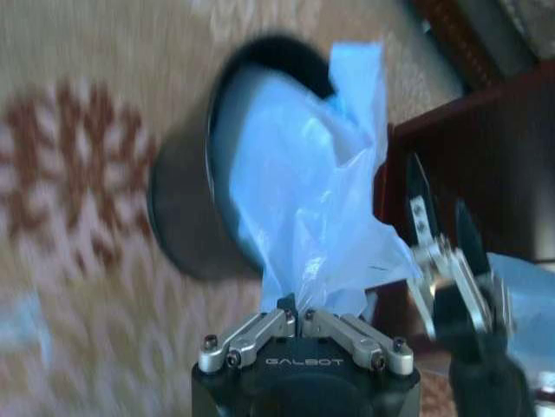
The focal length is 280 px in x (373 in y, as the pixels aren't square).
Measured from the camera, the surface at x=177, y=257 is 45cm away.
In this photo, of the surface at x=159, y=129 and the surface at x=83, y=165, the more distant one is the surface at x=159, y=129.
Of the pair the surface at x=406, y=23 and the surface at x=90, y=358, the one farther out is the surface at x=406, y=23.
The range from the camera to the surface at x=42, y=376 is 36cm.
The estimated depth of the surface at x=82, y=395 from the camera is 38cm.
